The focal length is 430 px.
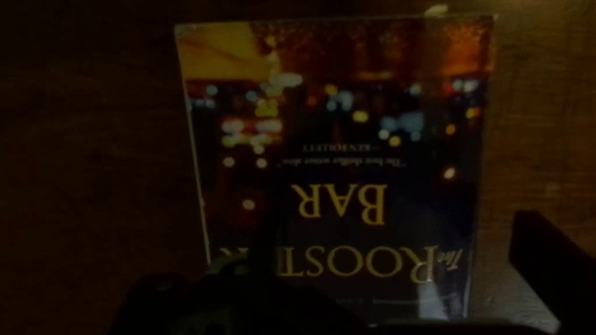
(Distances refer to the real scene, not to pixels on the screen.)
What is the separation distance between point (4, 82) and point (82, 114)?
3.0cm

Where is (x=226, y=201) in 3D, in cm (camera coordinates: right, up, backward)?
(-2.6, -1.2, -15.8)

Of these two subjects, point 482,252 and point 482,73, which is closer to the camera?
point 482,73

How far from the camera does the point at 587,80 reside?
16.8cm

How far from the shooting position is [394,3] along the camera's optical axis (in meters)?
0.159

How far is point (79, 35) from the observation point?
16.6 centimetres

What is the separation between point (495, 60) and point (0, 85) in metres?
0.194

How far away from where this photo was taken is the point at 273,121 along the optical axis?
0.480 feet

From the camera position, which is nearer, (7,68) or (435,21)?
(435,21)

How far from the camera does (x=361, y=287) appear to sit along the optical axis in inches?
6.57

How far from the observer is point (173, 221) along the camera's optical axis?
0.193 m

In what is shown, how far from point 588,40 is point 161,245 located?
0.646 ft

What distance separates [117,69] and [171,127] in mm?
29

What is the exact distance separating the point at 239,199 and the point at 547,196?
13.5cm

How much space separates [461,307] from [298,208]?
0.079m

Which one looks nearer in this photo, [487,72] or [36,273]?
[487,72]

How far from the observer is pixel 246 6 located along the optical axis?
0.529 feet

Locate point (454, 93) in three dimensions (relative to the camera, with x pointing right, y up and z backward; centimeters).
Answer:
(5.2, 2.4, -14.0)

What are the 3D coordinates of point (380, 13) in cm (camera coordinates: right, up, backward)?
(3.1, 5.8, -16.1)

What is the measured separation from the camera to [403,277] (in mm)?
164

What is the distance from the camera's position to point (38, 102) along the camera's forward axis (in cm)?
17.6
